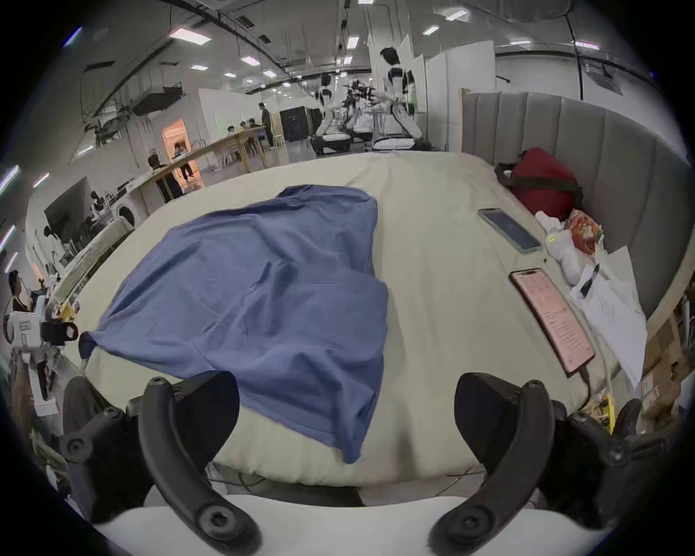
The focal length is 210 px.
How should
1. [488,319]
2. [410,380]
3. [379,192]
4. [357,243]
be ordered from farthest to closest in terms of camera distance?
1. [379,192]
2. [357,243]
3. [488,319]
4. [410,380]

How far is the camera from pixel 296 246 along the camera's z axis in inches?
12.18

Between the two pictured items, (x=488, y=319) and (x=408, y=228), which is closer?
(x=488, y=319)

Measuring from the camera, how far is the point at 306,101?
18.052ft

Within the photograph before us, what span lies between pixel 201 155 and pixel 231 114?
6314 mm

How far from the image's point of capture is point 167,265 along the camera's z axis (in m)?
0.339

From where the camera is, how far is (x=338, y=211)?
0.384 m

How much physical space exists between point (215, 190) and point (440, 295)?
1100mm

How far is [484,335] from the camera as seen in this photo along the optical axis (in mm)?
179

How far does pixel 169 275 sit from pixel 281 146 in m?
7.295

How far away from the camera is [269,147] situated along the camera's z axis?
18.086 ft

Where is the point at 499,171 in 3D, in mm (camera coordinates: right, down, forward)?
(505, -354, 501)

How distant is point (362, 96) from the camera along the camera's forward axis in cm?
193.7

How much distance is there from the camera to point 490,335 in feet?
0.584

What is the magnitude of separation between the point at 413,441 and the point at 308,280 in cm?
20.5

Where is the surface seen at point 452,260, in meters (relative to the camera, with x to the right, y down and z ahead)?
(0.150, -0.025, 0.268)

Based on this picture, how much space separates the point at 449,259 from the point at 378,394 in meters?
0.208

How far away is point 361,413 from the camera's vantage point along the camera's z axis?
5.40 inches

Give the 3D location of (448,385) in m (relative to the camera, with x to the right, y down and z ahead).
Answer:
(0.089, 0.095, 0.151)

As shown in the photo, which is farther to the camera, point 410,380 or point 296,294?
point 296,294

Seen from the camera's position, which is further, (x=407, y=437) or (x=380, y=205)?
(x=380, y=205)

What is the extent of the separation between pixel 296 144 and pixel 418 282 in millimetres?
7032

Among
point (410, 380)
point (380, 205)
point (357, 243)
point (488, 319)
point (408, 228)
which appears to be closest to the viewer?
point (410, 380)
